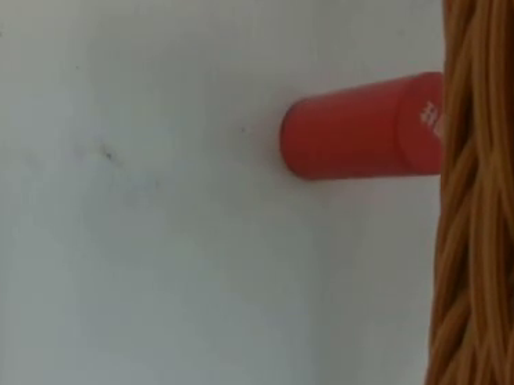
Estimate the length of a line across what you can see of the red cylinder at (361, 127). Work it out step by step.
Physical size ≈ 2.7 cm
Endpoints: (359, 87), (364, 176)
Apparent size = sqrt((364 - 359)^2 + (176 - 87)^2) = 89 px
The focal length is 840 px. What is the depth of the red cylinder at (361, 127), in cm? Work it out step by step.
Distance from the camera = focal length * physical size / apparent size = 840 * 2.7 / 89 = 25.5 cm
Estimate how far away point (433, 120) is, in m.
0.23
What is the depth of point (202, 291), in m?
0.28
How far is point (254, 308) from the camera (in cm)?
28.6
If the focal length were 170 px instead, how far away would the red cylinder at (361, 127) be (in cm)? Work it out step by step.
Distance from the camera = focal length * physical size / apparent size = 170 * 2.7 / 89 = 5.2 cm
